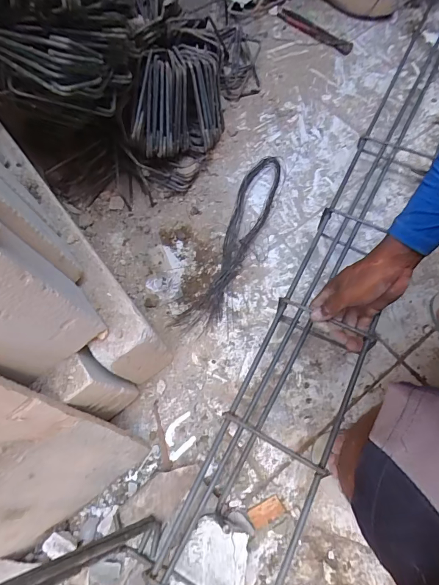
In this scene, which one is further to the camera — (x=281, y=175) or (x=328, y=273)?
(x=281, y=175)

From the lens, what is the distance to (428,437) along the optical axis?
18.2 cm

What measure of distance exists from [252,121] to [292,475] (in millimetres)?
713

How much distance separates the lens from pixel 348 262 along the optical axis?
2.261ft

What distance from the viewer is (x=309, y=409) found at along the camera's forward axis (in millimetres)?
585

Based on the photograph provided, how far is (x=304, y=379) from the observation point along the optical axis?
60.3 cm

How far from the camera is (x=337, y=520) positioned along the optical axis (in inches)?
20.69

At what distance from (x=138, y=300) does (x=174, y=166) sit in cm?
27.2

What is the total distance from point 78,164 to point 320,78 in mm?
587

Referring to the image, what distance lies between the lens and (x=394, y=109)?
79.9 cm

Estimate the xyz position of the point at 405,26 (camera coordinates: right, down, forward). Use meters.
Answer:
(0.460, -0.657, 0.886)

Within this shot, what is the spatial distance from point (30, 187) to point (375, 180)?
0.609 metres

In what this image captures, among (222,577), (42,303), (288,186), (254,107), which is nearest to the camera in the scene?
(42,303)

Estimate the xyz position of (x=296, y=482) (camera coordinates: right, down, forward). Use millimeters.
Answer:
(119, 296, 547)

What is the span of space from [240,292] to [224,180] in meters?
0.249

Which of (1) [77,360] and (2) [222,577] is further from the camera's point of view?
(2) [222,577]

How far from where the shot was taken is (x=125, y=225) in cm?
72.7

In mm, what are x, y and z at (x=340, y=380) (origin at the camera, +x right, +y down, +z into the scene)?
(205, 149, 598)

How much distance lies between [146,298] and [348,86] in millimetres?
678

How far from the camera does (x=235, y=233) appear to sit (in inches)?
26.81

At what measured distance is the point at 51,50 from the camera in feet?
1.454

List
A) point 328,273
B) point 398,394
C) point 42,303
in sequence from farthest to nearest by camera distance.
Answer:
point 328,273 → point 42,303 → point 398,394

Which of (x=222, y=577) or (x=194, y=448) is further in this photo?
(x=194, y=448)
